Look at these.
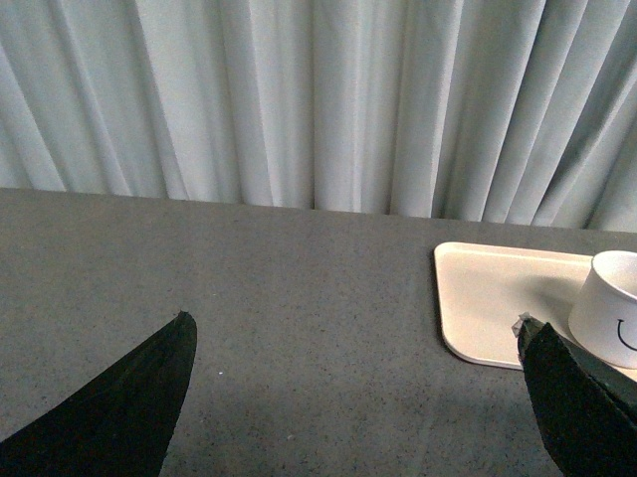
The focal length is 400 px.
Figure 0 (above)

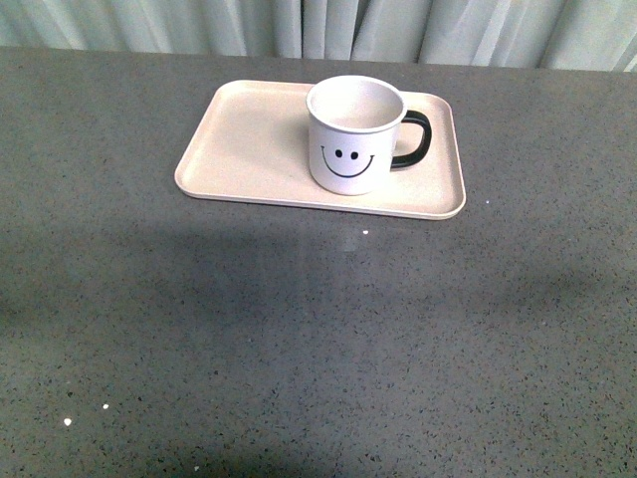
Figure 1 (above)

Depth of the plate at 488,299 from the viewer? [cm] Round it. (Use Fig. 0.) 48 cm
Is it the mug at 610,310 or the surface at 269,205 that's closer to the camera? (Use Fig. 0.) The mug at 610,310
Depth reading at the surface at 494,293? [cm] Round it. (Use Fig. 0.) 49 cm
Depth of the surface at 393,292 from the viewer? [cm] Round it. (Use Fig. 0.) 49 cm
